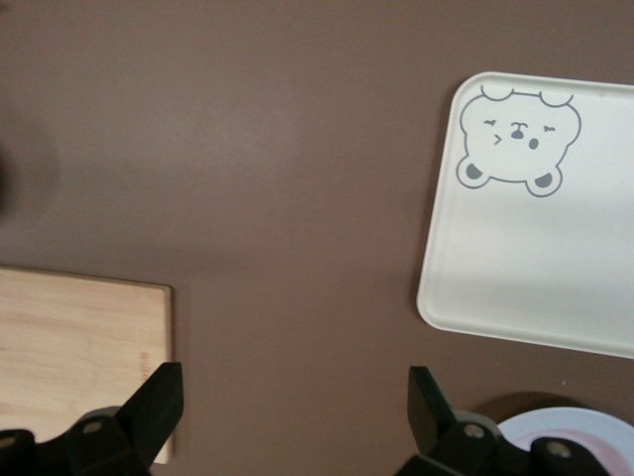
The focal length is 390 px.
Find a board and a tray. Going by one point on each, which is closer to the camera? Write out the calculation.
Board: pixel (84, 339), depth ≈ 47.4 cm
Tray: pixel (529, 262), depth ≈ 40.5 cm
Depths: 40.5 < 47.4
Answer: tray
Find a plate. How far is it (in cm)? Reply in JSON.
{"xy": [606, 435], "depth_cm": 41.1}
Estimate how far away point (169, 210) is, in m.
0.44
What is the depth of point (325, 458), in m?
0.48
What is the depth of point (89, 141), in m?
0.44
